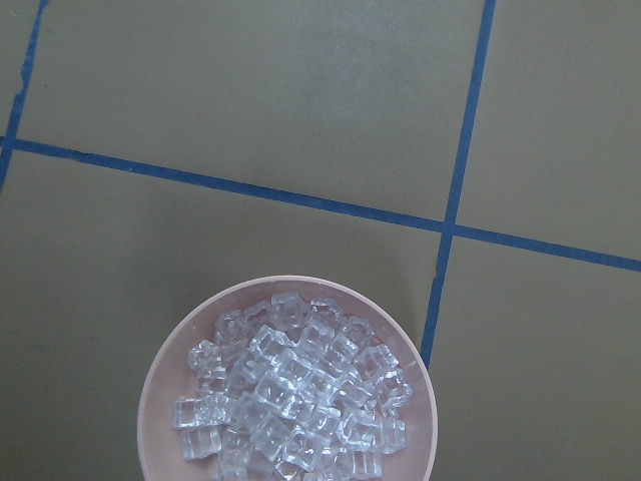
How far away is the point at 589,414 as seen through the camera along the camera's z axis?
16.16 inches

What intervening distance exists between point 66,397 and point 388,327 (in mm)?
292

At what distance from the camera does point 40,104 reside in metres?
0.421

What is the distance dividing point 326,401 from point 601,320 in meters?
0.261

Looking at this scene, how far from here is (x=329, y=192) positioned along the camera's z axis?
41.9cm

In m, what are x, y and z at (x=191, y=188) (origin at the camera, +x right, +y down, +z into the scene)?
(-0.117, -0.045, 0.418)

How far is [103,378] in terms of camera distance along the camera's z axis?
0.407 m

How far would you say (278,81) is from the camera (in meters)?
0.425

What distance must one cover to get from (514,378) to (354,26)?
35.1 cm

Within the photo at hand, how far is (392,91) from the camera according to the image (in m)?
0.426

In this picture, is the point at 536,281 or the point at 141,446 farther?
the point at 536,281

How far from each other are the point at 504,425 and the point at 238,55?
1.345 feet

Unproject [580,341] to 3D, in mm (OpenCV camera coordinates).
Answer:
(232, 92, 414)

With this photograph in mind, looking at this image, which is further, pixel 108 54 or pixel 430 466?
pixel 108 54

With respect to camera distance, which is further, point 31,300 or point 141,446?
point 31,300

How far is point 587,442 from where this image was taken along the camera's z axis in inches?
16.10

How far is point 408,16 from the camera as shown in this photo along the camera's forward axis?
1.414ft

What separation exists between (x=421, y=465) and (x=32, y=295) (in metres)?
0.355

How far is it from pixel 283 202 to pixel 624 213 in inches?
12.23

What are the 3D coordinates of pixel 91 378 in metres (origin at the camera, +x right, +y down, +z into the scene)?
(-0.202, 0.123, 0.407)

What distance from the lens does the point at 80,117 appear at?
1.381 feet
